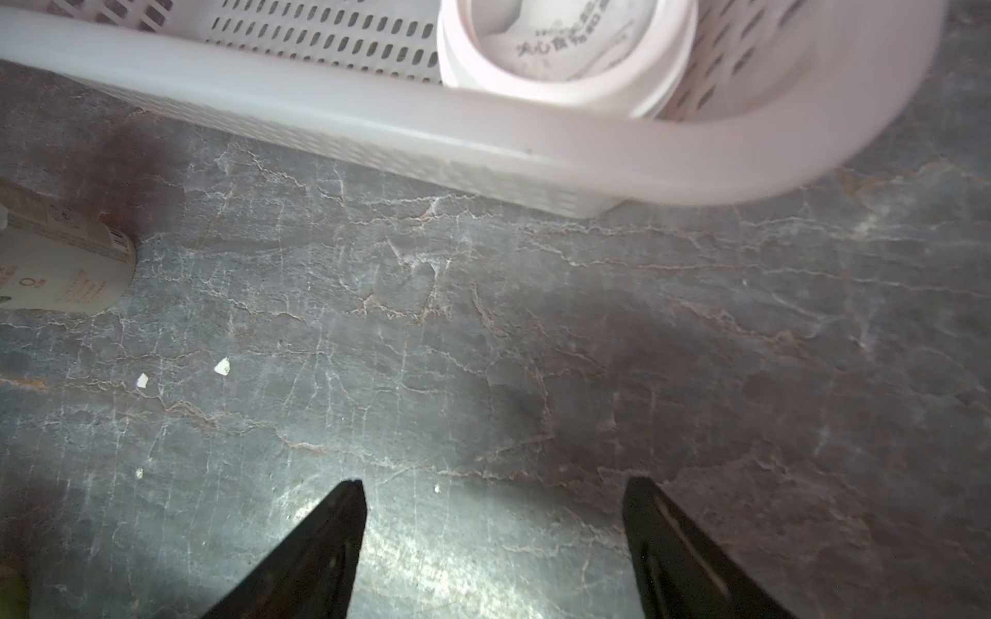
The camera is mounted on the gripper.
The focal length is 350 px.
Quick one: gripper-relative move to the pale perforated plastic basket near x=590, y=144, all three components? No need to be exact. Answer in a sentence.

The pale perforated plastic basket near x=590, y=144 is 0.02 metres to the right, 0.08 metres up and 0.00 metres forward.

